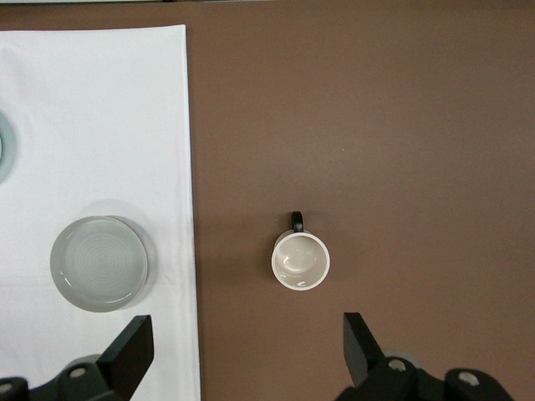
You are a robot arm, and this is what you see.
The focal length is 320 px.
[INFO] the cup located at (299, 258) distance from lens: 59.0 centimeters.
[INFO] L/R of the cup located at (299, 258) w.r.t. gripper: Right.
